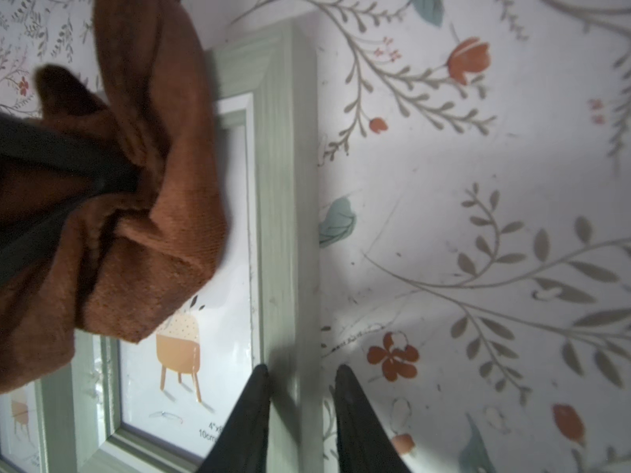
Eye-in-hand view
I'd like the distance from the camera to the spot at (253, 207). Use cm. Just the number.

10.3

Let me know the depth of the spot at (493, 248). Use cm. Just the number.

8.4

camera to the spot at (358, 402) distance pls
Use cm. Just the number.

7.6

